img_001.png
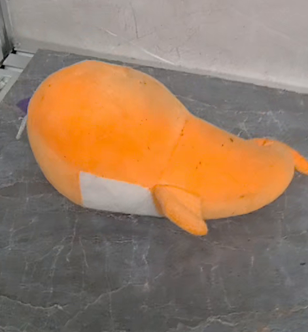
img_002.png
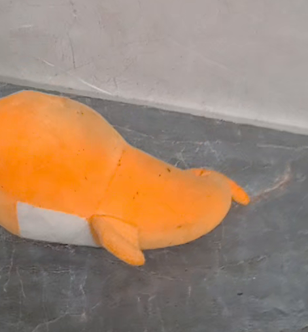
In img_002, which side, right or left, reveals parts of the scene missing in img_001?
right
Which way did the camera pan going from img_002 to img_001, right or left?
left
